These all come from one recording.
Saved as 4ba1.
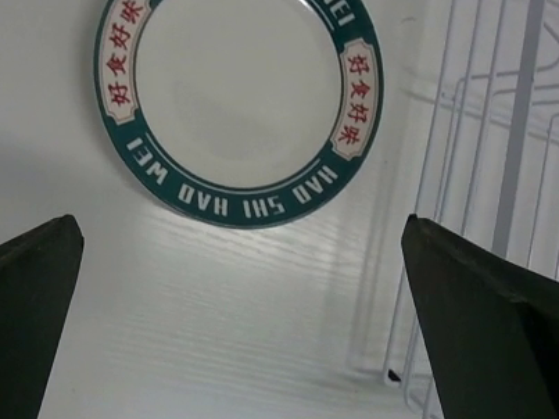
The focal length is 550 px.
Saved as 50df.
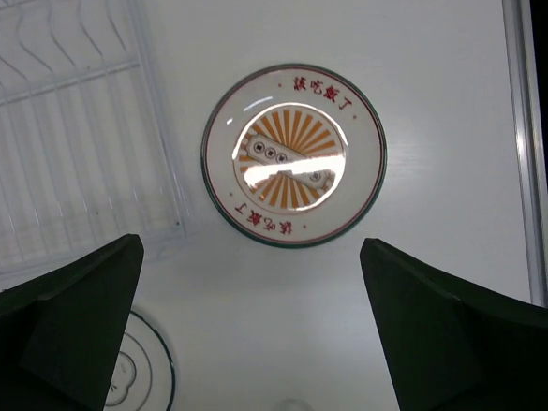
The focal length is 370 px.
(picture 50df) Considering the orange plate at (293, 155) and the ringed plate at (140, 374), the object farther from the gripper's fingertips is the ringed plate.
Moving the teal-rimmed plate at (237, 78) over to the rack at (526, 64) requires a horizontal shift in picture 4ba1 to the right.
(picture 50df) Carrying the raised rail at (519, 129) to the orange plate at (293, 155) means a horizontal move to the left in the frame.
